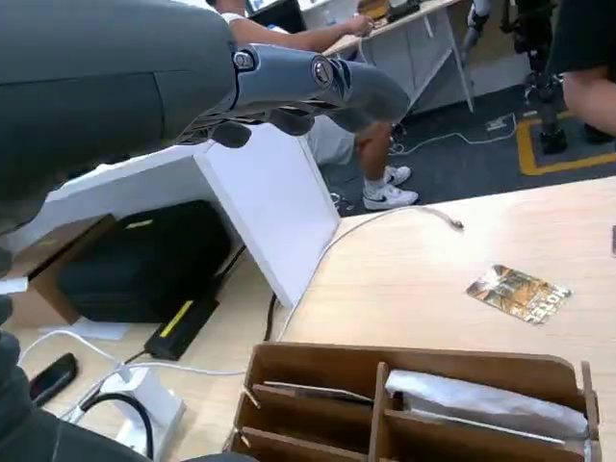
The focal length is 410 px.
[request] Work out how far the organizer at [423, 405] is from the camera's viewpoint.
[reply] Approximately 0.219 m.
[request] How far does the camera sit from the surface at [416, 85]?
[reply] Approximately 2.379 m.
[request] Guess how far the surface at [445, 428] is from the lens.
[reply] Approximately 0.208 m.
[request] does the surface at [249, 425] sit further than 0.2 m away from the lens
Yes or no?
[reply] Yes.
